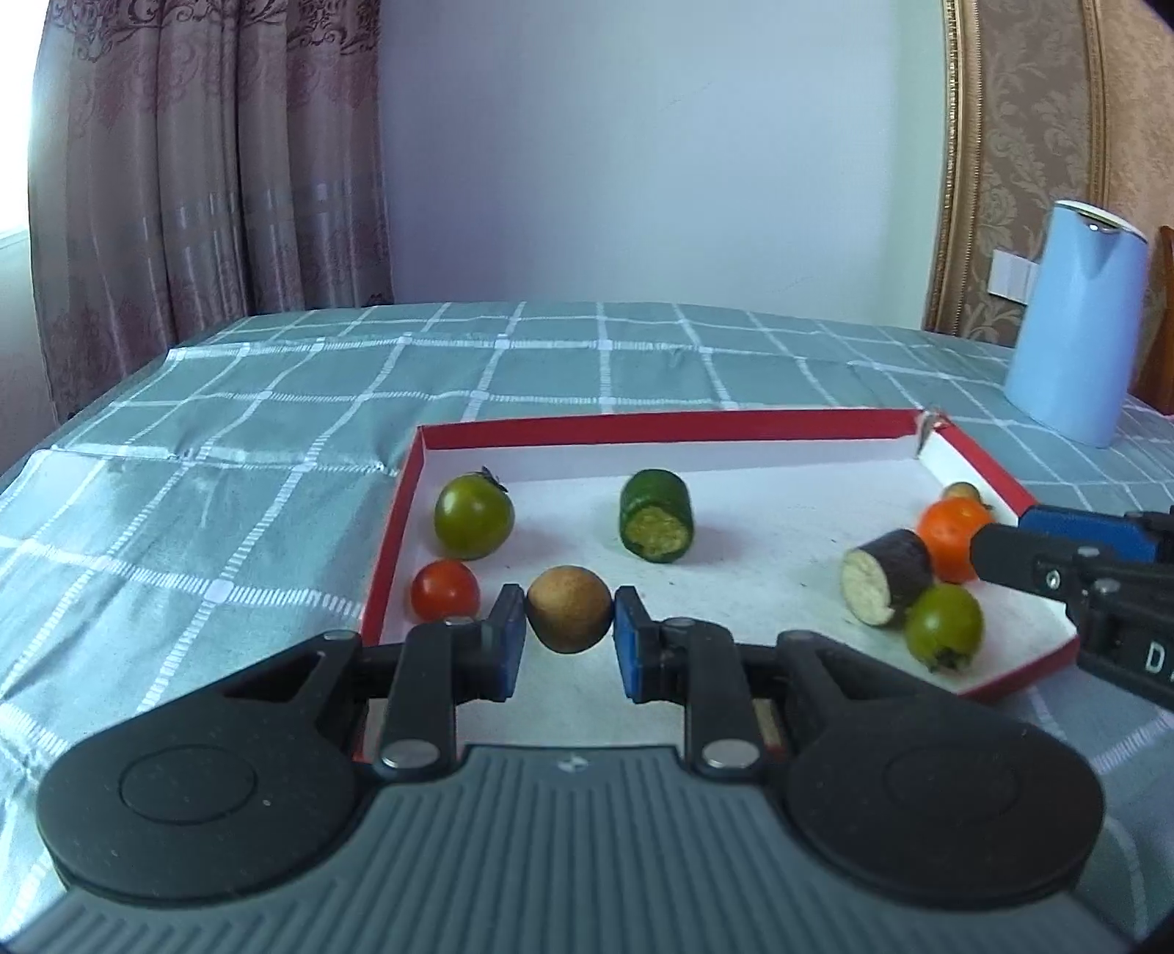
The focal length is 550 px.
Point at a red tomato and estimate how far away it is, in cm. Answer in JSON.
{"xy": [446, 588], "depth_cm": 19.2}
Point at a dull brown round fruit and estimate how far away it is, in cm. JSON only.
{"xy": [569, 601], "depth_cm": 14.4}
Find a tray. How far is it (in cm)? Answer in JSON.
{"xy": [784, 488], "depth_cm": 28.5}
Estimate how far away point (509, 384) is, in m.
0.41
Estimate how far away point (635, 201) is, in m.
1.03
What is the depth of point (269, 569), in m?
0.22
